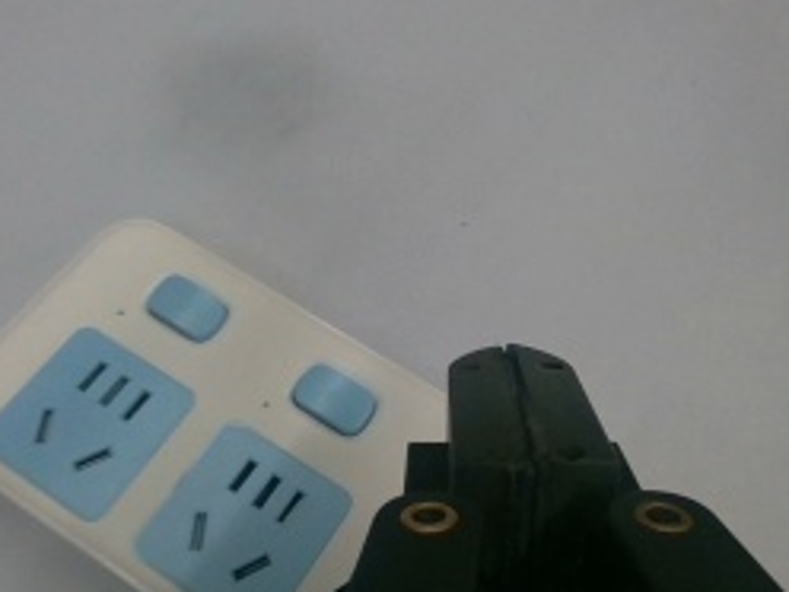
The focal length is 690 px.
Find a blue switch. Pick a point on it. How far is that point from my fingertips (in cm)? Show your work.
Where the fingertips would meet: pixel (501, 405), depth: about 11.4 cm
Blue switch: pixel (332, 399), depth: about 15.8 cm
Ahead = object depth - fingertip depth = 15.8 - 11.4 = 4.4 cm
Right of the fingertips: about -3.5 cm
Down from the fingertips: about 0.1 cm
Straight-line distance = sqrt(ahead^2 + right^2 + down^2) = sqrt(4.4^2 + (-3.5)^2 + 0.1^2) = 5.6 cm
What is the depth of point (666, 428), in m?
0.193
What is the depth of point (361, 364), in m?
0.164
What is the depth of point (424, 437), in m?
0.158
